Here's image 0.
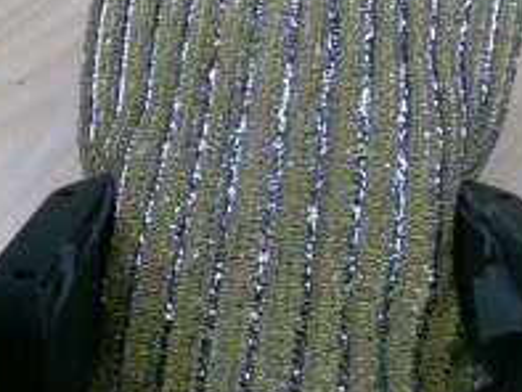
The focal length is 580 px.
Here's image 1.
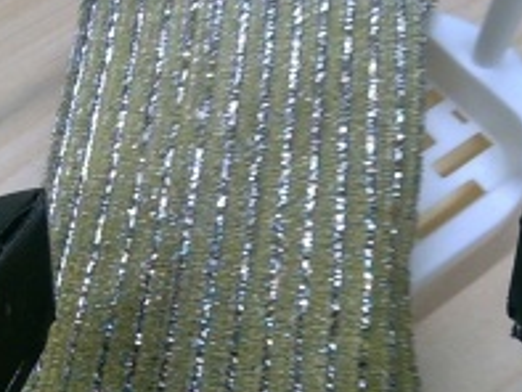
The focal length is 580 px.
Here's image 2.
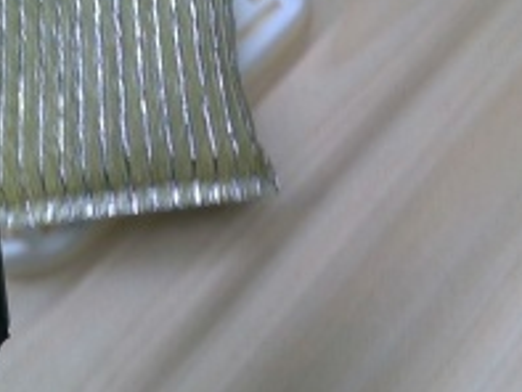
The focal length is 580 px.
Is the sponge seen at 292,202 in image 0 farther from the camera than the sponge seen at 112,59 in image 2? nope
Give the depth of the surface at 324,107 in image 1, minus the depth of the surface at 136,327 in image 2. -2 inches
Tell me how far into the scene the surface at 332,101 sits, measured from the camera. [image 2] approximately 8 inches
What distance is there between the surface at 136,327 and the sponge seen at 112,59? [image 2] approximately 3 inches
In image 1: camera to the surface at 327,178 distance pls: approximately 5 inches
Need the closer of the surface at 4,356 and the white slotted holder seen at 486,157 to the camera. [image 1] the surface at 4,356
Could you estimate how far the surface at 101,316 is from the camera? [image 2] approximately 7 inches
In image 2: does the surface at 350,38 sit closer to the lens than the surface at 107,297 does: nope
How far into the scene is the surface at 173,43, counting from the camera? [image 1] approximately 6 inches
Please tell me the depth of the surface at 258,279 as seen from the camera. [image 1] approximately 5 inches
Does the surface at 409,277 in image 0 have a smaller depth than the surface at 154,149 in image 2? yep
